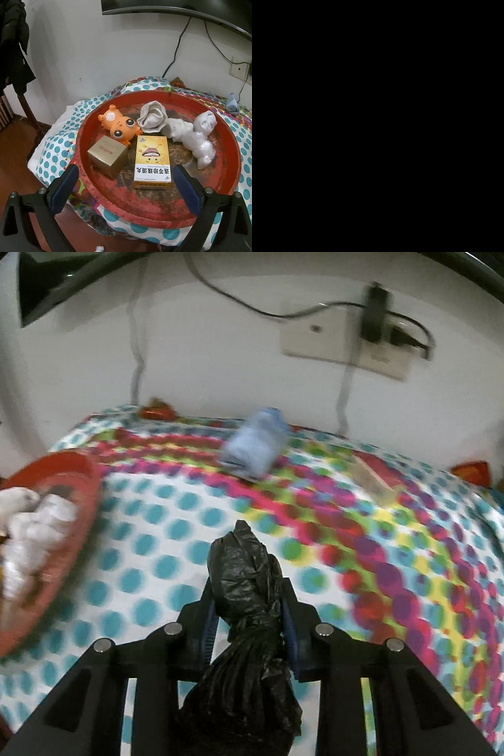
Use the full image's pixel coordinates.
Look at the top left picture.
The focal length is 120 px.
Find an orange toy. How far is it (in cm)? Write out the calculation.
Position in the image: (120, 126)
Endpoints: (110, 134), (128, 116)
Size in the image = √((128 − 110)² + (134 − 116)²) = 25 px
Actual size ≈ 4.6 cm
Depth = focal length × actual size ÷ size in the image = 120 × 4.6 ÷ 25 = 22.1 cm
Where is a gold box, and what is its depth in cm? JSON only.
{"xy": [107, 155], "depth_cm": 15.8}
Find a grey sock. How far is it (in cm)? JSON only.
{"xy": [152, 117], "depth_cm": 21.1}
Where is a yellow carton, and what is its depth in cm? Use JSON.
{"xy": [152, 159], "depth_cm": 16.6}
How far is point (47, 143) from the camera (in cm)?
39.3
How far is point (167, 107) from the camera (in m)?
0.315
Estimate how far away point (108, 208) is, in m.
0.111
